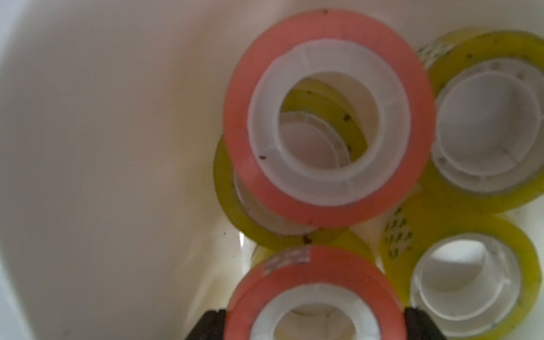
I'd like the distance from the camera to the point at column 257, row 330. Answer: 3.4 inches
Please report the distance between the lens and the point at column 415, row 212. Answer: 3.9 inches
Distance from the point at column 333, row 113 to the point at column 397, row 159? Answer: 0.8 inches
Tell me the distance from the camera to the point at column 324, row 149. Answer: 3.6 inches
